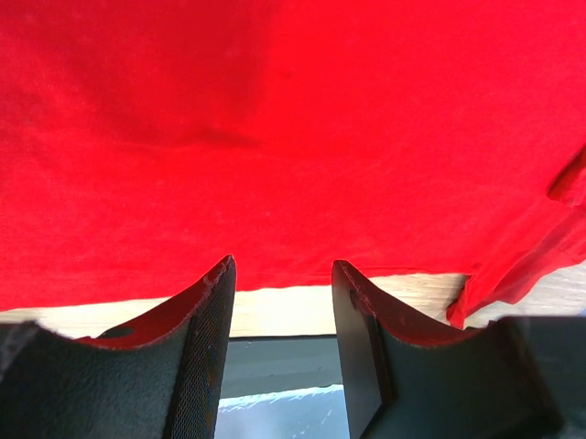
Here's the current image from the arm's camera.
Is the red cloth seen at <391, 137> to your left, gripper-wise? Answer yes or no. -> No.
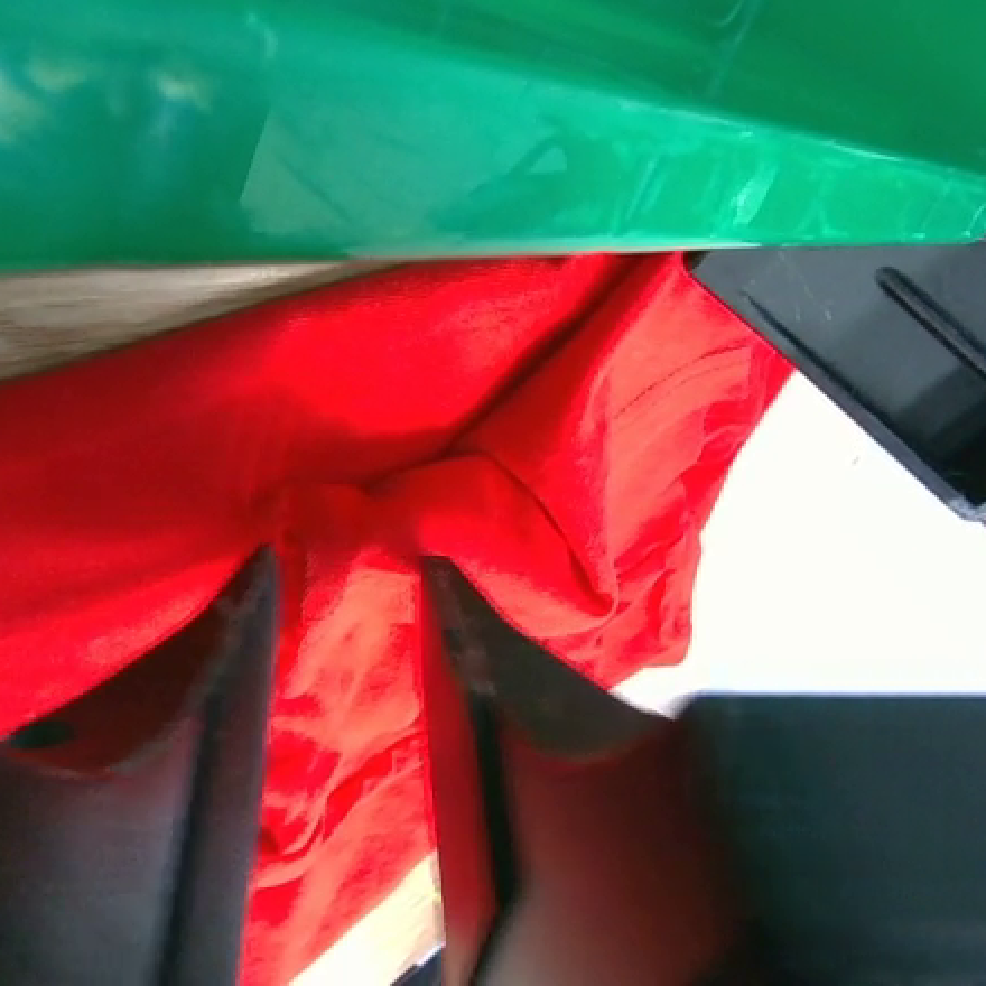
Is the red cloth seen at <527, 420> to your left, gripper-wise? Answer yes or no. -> No.
